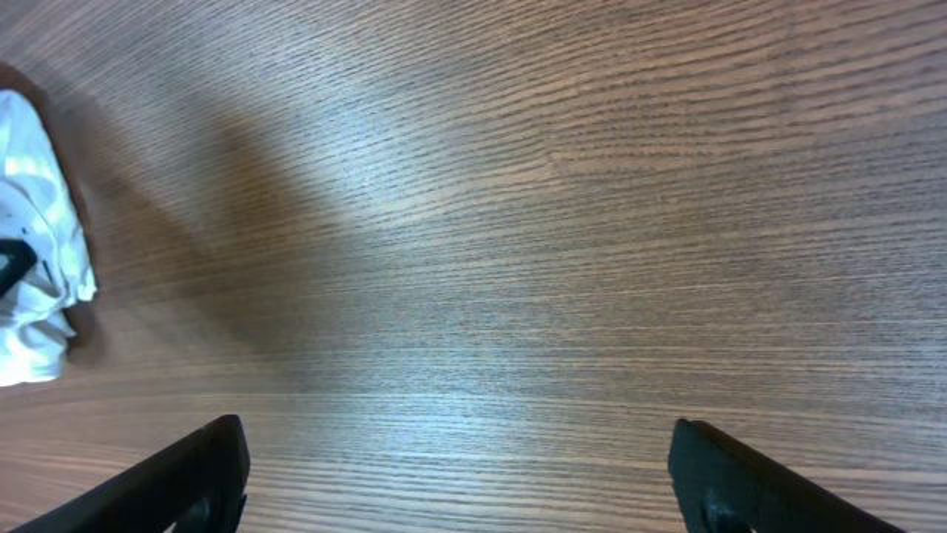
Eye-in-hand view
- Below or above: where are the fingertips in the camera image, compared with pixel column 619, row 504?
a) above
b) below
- a
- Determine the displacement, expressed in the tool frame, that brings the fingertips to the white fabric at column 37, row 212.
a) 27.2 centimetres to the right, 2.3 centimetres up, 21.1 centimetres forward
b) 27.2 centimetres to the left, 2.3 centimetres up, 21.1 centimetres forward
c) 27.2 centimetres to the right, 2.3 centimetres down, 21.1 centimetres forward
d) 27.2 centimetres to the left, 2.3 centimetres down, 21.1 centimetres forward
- d
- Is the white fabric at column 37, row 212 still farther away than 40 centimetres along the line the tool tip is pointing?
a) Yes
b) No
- b
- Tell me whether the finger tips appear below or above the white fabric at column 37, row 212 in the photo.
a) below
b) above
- a
